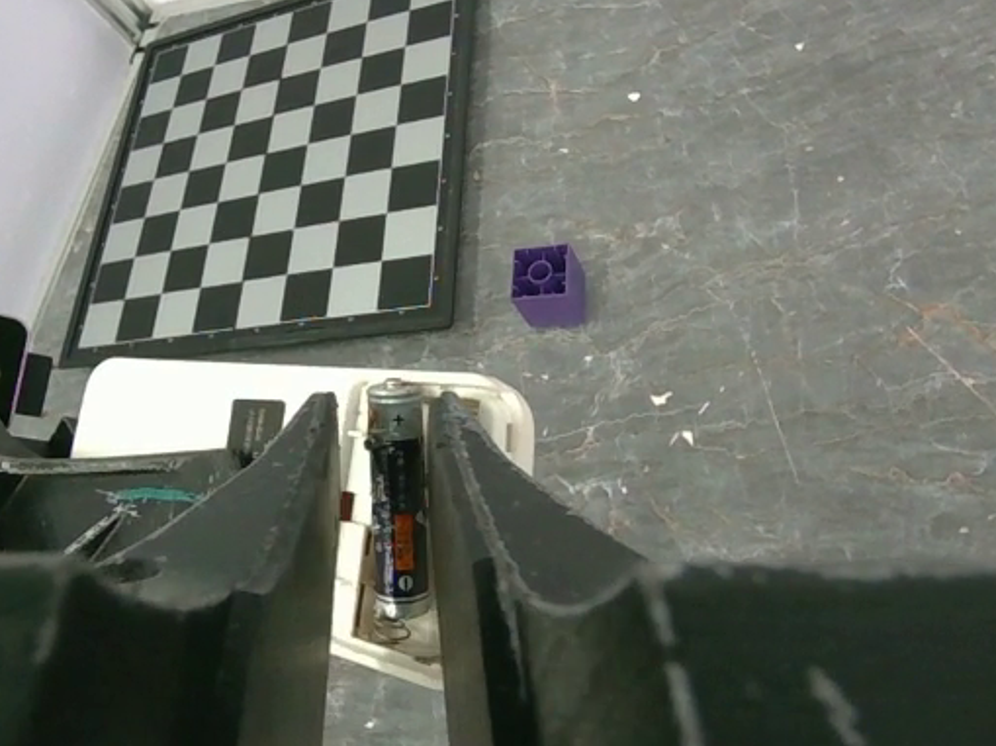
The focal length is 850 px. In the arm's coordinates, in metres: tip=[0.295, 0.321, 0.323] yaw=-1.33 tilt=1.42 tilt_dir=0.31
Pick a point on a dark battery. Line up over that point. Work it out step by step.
Dark battery: at (394, 398)
Where the gripper would land: (384, 409)
Offset right in the image ≈ 0.001 m
Offset up in the image ≈ 0.002 m
Image right, in the arm's axes = (cos(yaw), sin(yaw)) = (cos(-1.33), sin(-1.33)) = (0.238, -0.971)
Image up, in the arm's axes = (-sin(yaw), cos(yaw)) = (0.971, 0.238)
Move = offset right × image right + offset up × image up = 0.001 × (0.238, -0.971) + 0.002 × (0.971, 0.238) = (0.002, 0.000) m
New position = tip + move = (0.295, 0.321) + (0.002, 0.000) = (0.297, 0.321) m
Distance to move = √(0.002² + 0.000²) = 0.002 m
Lined up before the move (within 0.02 m)? 0.002 < 0.02, so yes
